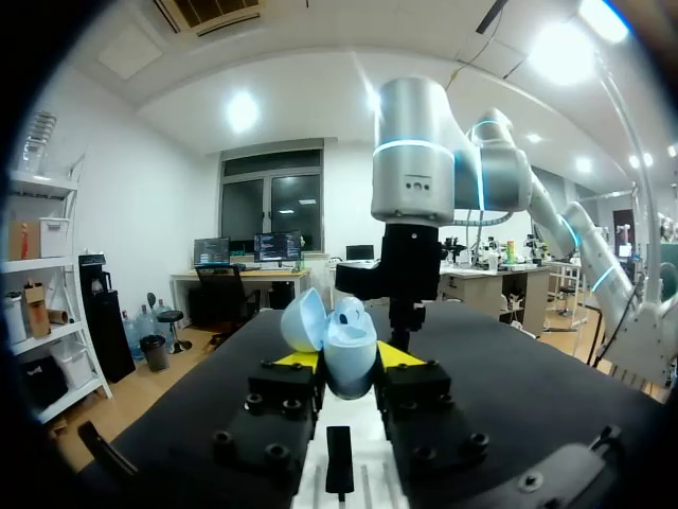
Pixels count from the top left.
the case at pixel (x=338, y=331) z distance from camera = 0.1 m
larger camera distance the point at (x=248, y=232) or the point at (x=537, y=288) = The point at (x=248, y=232)
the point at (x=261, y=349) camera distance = 0.4 m
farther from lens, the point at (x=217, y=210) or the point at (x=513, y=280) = The point at (x=217, y=210)
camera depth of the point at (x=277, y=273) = 2.1 m
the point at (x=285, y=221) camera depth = 2.9 m
